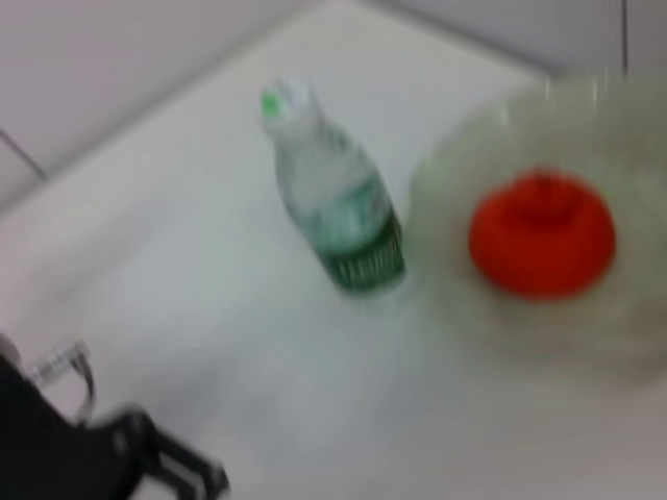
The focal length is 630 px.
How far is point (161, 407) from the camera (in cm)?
43.6
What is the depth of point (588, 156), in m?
0.435
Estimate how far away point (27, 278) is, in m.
0.573
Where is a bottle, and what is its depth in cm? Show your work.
Location: (337, 200)
Edges: (286, 208), (373, 164)
Size in the image = sqrt((373 - 286)**2 + (208 - 164)**2) = 97 px
Actual size ~ 5.4 cm
Depth = focal length * actual size / size in the image = 630 * 5.4 / 97 = 35.1 cm
